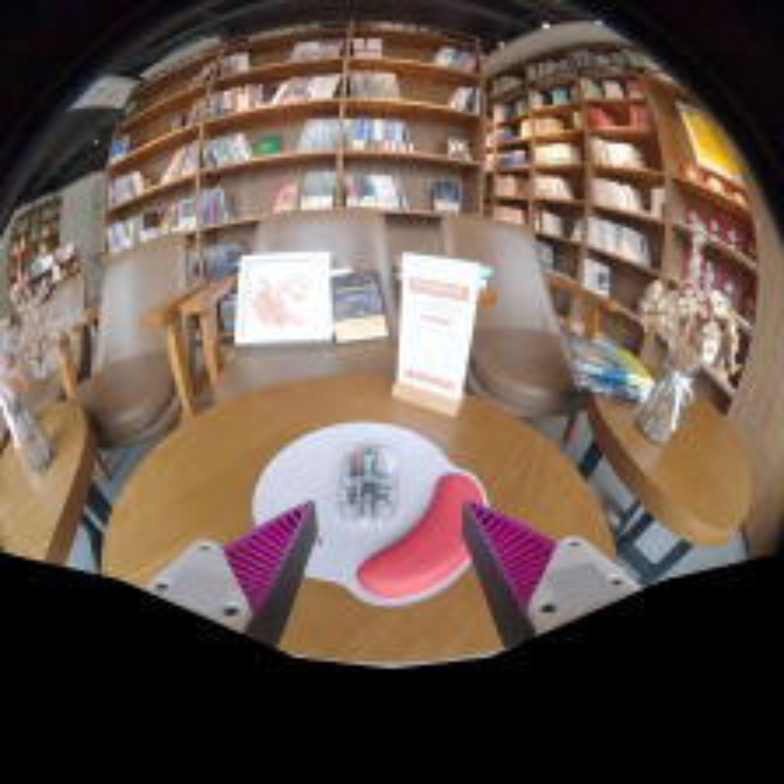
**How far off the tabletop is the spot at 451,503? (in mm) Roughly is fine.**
19 mm.

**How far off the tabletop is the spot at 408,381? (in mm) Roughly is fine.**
24 mm.

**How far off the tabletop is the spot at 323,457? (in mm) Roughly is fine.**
0 mm.

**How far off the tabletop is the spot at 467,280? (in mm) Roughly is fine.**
195 mm.

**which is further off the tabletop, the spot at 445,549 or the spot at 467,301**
The spot at 467,301.

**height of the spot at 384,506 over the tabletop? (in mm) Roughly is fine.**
18 mm.

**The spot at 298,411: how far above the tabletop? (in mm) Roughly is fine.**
0 mm.

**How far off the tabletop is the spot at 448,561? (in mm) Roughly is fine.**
18 mm.

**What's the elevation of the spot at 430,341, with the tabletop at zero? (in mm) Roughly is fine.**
99 mm.

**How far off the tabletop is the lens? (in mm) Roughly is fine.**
270 mm.

